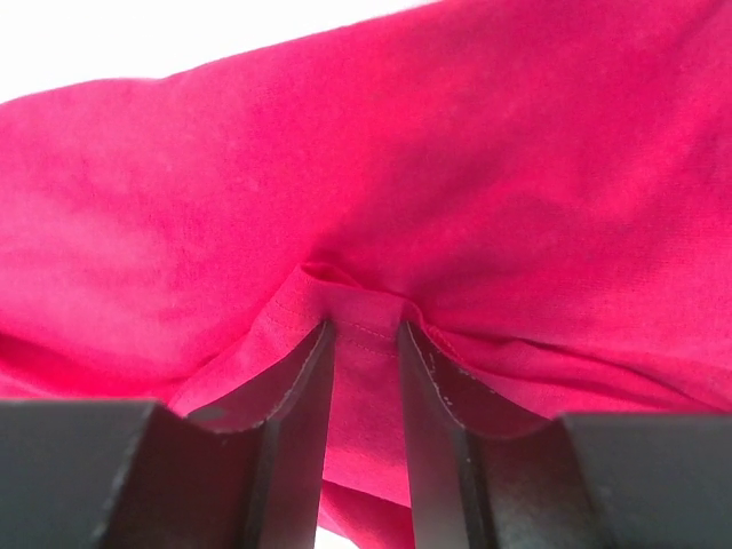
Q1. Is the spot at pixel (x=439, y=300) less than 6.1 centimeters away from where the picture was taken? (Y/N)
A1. N

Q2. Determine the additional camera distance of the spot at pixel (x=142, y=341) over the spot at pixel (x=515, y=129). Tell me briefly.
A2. It's 5.6 centimeters farther away.

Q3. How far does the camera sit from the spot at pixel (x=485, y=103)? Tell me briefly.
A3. 12.6 centimeters from the camera.

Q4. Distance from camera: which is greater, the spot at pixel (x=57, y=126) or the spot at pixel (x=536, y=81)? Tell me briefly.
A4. I'd go with the spot at pixel (x=57, y=126).

